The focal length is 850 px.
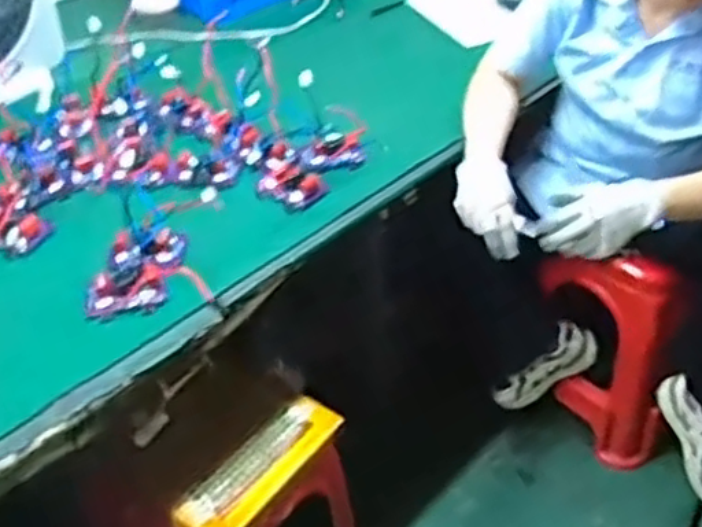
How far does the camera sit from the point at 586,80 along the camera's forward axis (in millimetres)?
1381

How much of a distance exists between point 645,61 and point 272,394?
0.801 m

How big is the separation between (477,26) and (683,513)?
1.091 m

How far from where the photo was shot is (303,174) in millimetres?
1322

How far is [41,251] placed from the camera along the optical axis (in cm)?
125.7

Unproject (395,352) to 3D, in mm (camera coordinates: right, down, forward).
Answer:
(111, 195, 1959)

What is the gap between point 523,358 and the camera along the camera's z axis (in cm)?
176.8

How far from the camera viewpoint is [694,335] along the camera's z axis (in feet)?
4.658

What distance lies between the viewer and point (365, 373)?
2078 mm

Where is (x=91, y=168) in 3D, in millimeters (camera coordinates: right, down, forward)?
(-394, -152, 1366)

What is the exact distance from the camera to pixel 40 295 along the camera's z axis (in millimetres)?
1180

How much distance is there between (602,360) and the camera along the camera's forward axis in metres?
1.687

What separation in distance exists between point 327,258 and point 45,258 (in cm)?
79.8

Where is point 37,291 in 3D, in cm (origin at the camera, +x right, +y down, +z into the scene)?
(-40.5, 3.2, 118.8)

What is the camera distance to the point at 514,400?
178.9cm
